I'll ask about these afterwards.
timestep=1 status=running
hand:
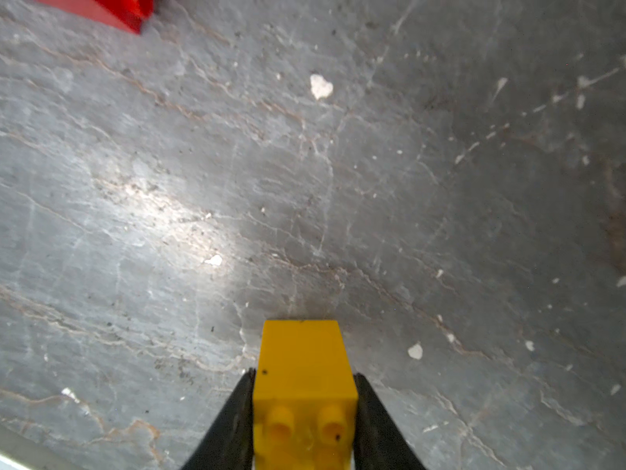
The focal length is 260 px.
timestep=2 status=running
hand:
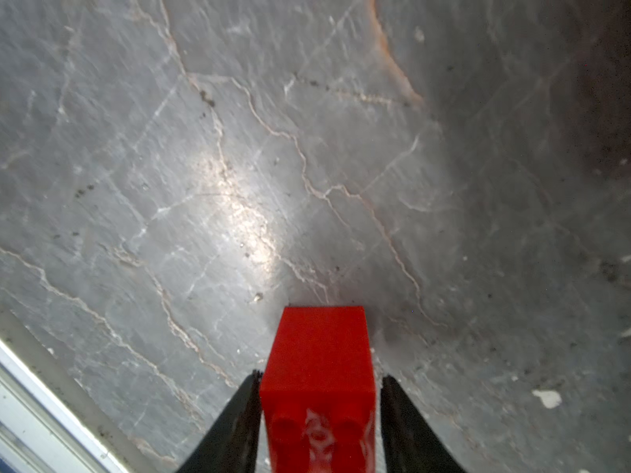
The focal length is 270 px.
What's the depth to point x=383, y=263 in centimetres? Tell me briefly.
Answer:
Its depth is about 9.8 cm.
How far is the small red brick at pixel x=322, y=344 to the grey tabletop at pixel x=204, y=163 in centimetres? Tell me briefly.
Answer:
About 7.0 cm.
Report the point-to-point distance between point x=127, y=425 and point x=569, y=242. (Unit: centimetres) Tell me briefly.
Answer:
About 20.7 cm apart.
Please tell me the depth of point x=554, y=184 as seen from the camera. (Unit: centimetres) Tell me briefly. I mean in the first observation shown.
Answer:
I'd estimate 10.7 cm.
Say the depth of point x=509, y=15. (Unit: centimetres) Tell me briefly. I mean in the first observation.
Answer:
Point x=509, y=15 sits about 9.1 cm away.
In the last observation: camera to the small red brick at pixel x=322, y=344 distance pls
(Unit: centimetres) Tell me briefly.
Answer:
Maybe 8.7 cm.
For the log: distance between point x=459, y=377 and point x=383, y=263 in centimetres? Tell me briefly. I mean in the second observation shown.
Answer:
6.0 cm
